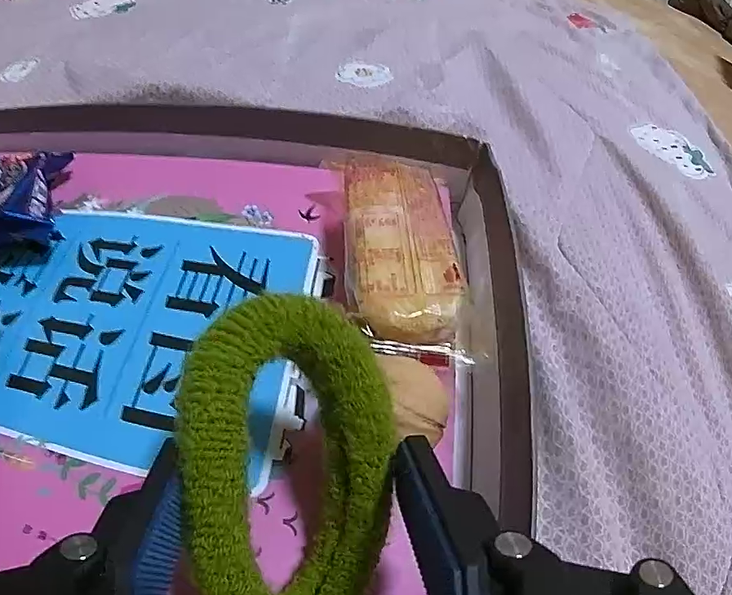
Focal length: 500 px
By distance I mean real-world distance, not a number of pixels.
line length pixel <359, 391> to pixel <450, 357> ... 0.054 meters
line length pixel <237, 130> to pixel <689, 67> ... 0.662 meters
line length pixel <370, 262> to pixel <229, 366> ... 0.079 meters
